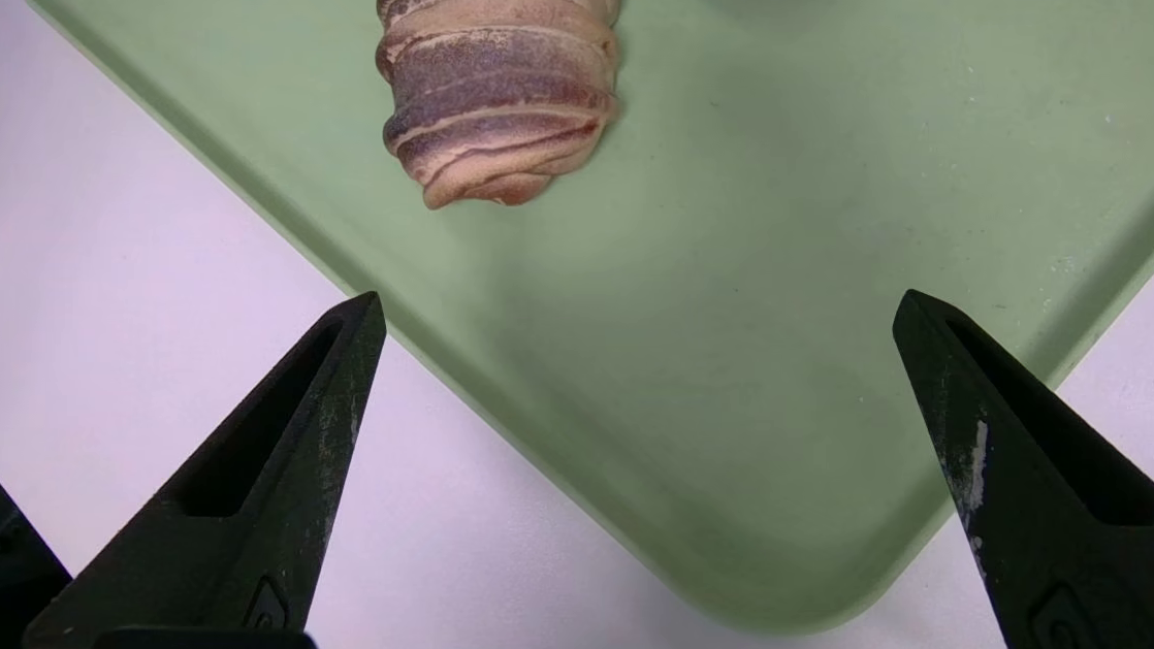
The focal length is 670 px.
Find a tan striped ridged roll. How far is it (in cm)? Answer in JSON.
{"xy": [498, 52], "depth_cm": 16.9}
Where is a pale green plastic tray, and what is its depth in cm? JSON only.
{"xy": [942, 129], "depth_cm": 18.2}
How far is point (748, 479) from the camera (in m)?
0.181
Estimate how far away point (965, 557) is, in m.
0.169
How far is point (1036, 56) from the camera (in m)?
0.179
